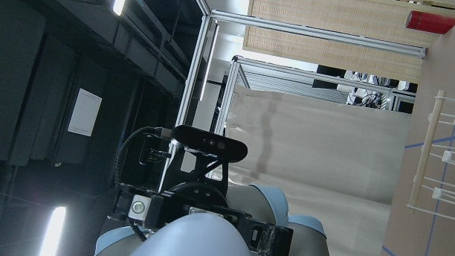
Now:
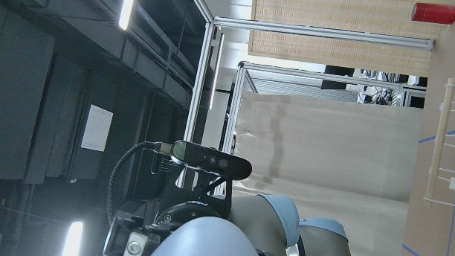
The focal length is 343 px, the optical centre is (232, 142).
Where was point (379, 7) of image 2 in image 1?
[375, 11]
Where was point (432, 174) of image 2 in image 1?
[416, 182]
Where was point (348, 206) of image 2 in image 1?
[332, 205]
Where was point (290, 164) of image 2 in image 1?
[278, 161]
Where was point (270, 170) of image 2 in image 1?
[258, 166]
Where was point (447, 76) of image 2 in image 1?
[437, 86]
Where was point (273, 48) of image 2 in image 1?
[268, 45]
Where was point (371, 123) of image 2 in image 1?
[359, 125]
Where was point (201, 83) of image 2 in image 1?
[195, 74]
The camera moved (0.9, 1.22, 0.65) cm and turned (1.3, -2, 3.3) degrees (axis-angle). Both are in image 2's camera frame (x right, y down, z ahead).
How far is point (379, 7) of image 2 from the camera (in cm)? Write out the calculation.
Match in image 1: (375, 11)
Lens distortion: small
Corrected for the turn = (375, 11) rotated by (-1.3, 2, -3.3) degrees = (380, 10)
Disparity in y = 10 - 7 = 3 px, too small to triangulate
Depth by eye ≈ 174.0 cm
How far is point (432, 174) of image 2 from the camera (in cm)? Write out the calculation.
Match in image 1: (416, 182)
Lens distortion: small
Corrected for the turn = (416, 182) rotated by (-1.3, 2, -3.3) degrees = (435, 180)
Disparity in y = 180 - 174 = 6 px, too small to triangulate
Depth by eye ≈ 66.2 cm
